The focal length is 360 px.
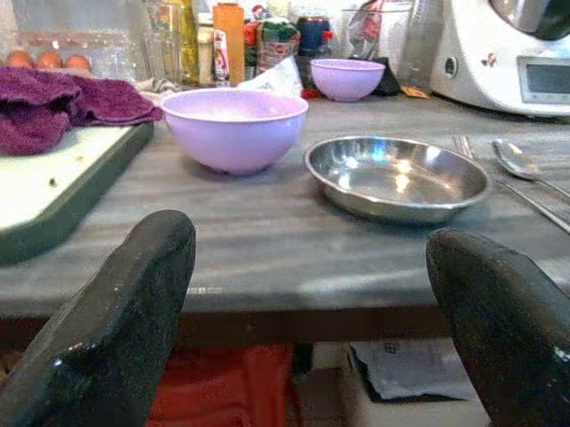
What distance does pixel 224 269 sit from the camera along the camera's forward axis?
237 millimetres

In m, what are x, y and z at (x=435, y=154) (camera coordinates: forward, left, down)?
(0.357, -0.143, -0.057)

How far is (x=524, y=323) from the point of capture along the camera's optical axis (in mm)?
63

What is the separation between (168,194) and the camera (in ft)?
1.063

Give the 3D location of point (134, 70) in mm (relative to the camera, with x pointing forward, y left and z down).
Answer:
(680, 292, -267)

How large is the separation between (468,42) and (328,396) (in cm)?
84.5

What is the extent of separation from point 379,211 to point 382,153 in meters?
0.123

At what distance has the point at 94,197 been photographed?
29.7cm

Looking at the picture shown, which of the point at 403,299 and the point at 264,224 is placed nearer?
the point at 403,299

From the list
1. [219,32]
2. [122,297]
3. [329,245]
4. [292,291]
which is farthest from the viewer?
[219,32]

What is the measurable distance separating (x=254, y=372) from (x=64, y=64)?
61.8 centimetres

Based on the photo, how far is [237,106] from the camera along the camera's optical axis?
420 millimetres

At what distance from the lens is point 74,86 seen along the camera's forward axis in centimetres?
39.5

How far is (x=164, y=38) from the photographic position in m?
0.656

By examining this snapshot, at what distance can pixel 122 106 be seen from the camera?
44.0cm

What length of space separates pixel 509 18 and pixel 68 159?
71.0 cm

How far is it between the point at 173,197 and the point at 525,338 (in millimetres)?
294

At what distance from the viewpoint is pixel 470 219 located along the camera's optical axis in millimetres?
303

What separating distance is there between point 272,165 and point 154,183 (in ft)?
0.390

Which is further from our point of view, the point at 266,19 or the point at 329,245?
the point at 266,19

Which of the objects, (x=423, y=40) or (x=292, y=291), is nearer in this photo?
(x=292, y=291)

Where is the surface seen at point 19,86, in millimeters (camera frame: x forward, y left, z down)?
(348, 262, -121)

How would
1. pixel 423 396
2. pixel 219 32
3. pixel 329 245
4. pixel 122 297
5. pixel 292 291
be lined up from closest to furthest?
pixel 122 297
pixel 292 291
pixel 329 245
pixel 219 32
pixel 423 396
